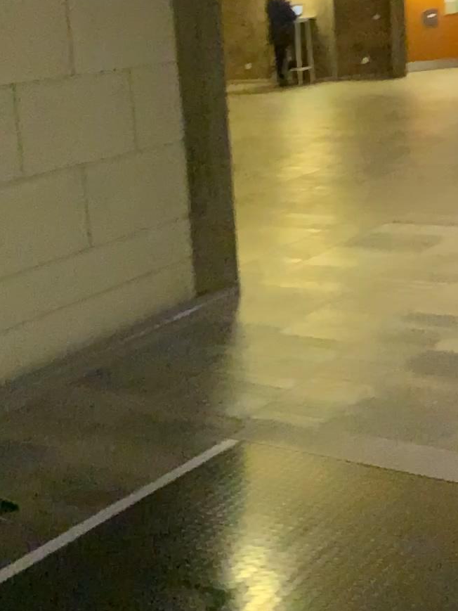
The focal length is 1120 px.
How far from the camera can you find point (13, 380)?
4.75m

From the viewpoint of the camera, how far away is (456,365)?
459cm

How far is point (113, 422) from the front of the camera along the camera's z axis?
424 cm

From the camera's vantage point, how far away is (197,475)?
12.1ft

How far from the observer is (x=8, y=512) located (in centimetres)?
356

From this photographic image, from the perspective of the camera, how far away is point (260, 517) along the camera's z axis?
3305 mm

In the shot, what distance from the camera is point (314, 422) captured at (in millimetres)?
4100
